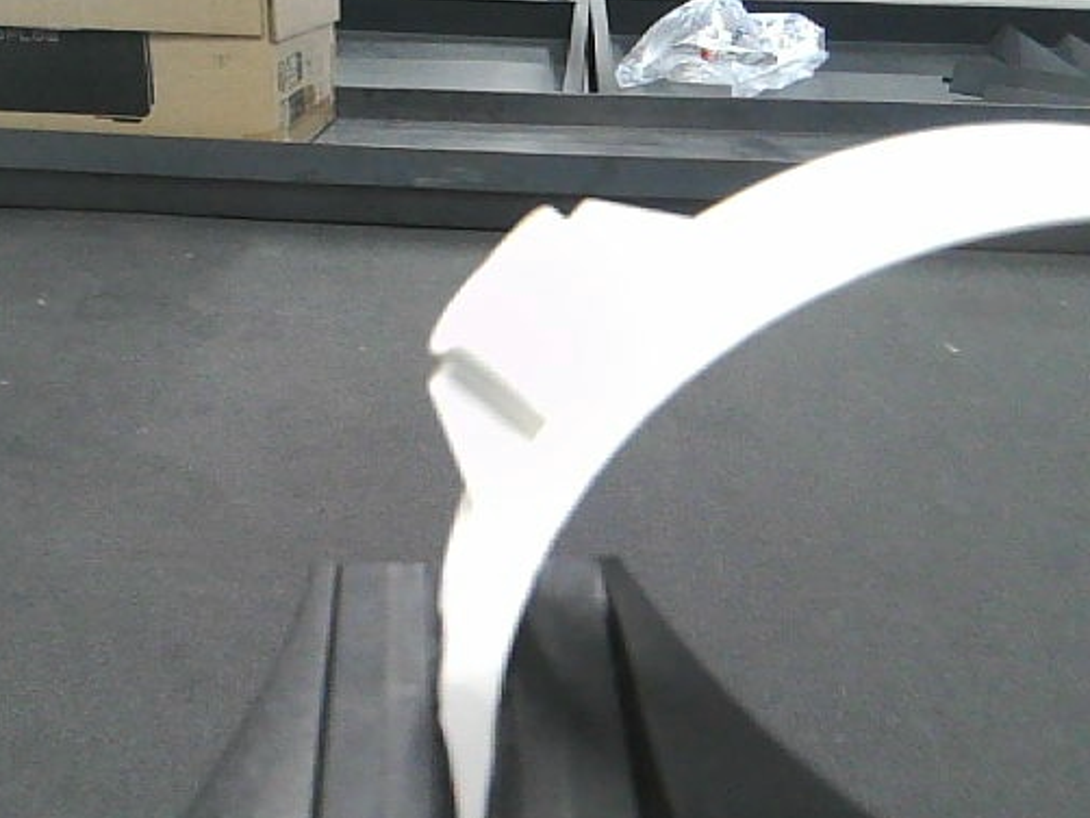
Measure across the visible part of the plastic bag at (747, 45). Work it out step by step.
True size ≈ 27.4 cm
Endpoints: (644, 36), (826, 53)
Apparent size = sqrt((826 - 644)^2 + (53 - 36)^2) = 183 px
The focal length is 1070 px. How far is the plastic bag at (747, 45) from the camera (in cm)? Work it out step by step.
Distance = focal length * true size / apparent size = 1070 * 27.4 / 183 = 160.2 cm
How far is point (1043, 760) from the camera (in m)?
0.494
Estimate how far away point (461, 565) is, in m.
0.092
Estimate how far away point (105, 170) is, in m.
0.972
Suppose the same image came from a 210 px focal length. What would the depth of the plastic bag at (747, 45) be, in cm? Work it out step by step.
Distance = focal length * true size / apparent size = 210 * 27.4 / 183 = 31.4 cm
